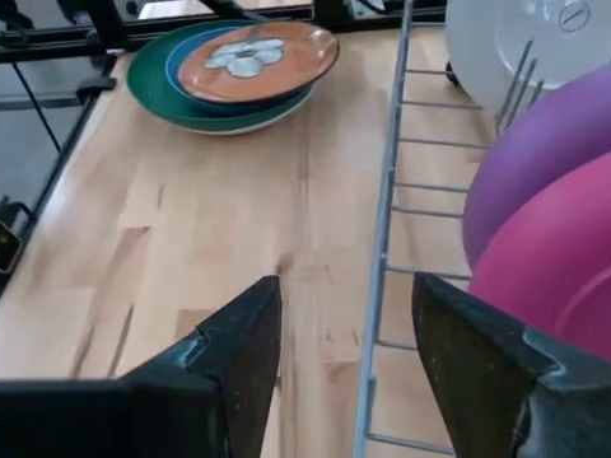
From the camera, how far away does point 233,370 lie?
0.063m

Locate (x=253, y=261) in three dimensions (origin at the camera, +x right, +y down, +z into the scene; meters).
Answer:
(-0.051, 0.032, 0.411)

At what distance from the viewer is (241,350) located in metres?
0.067

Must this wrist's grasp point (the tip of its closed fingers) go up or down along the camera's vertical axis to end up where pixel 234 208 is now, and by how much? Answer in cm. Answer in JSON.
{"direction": "up", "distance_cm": 4.2}

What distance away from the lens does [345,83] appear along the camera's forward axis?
58.3 cm

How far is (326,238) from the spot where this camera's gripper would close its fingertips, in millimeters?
311

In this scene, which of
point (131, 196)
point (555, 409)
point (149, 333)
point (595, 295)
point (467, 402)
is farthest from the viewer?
point (131, 196)

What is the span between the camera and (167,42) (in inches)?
23.07

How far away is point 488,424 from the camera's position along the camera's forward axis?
0.228 feet

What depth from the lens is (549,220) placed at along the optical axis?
0.187 meters

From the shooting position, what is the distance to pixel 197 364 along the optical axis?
62mm

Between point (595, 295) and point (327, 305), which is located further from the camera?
point (327, 305)

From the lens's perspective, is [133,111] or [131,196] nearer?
[131,196]

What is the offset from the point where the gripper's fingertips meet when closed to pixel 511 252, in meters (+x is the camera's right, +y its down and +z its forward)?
(0.087, -0.007, 0.088)

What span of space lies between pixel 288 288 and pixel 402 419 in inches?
5.85

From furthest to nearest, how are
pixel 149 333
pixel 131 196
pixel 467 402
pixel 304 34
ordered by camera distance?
pixel 304 34
pixel 131 196
pixel 149 333
pixel 467 402

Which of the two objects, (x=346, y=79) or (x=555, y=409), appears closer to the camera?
(x=555, y=409)

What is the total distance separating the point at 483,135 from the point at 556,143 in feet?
0.949

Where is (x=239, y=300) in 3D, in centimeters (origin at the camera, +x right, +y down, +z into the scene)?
(-1.4, 1.5, 8.9)

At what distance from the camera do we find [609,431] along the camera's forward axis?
0.146ft

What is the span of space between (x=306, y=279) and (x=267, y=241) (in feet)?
0.202

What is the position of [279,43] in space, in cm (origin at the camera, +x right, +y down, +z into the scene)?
(-3.5, -25.2, 56.2)

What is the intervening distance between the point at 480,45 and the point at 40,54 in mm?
692

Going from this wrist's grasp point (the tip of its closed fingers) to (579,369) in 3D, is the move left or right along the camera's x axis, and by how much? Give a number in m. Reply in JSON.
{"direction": "right", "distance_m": 0.028}

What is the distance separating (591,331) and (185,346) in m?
0.194

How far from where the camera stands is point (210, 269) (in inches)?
16.13

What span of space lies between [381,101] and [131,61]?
339mm
